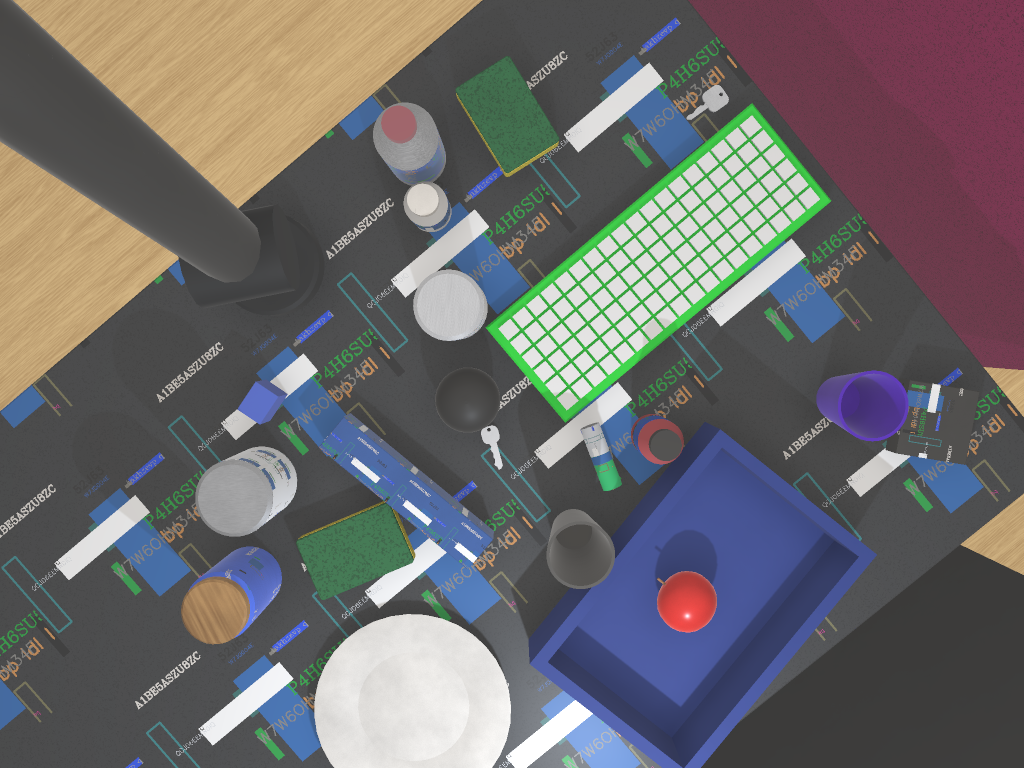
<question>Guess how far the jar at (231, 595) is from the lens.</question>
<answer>88.0 cm</answer>
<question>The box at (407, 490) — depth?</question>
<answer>96.4 cm</answer>
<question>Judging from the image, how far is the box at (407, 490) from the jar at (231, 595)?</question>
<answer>19.7 cm</answer>
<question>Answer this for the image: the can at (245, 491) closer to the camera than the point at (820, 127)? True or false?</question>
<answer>True</answer>
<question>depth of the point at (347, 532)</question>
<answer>98.3 cm</answer>
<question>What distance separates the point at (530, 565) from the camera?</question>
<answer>101.0 cm</answer>
